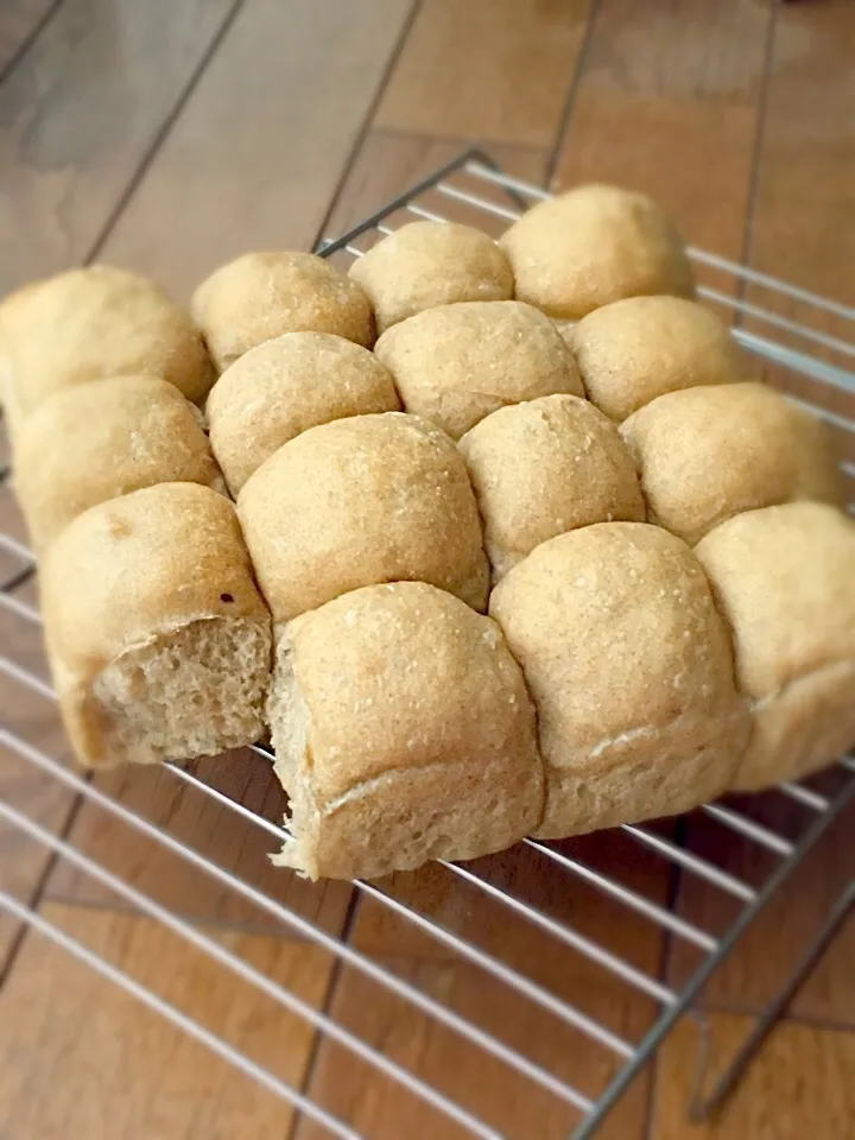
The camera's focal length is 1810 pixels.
the corner bread roll at (624, 675) z-depth: 15.0 inches.
lens-to-spot at (109, 715) distance: 15.8 inches.
measured depth of the spot at (552, 633): 15.2 inches.
point-to-point distance the spot at (552, 633)–the corner bread roll at (624, 675): 0.7 inches.
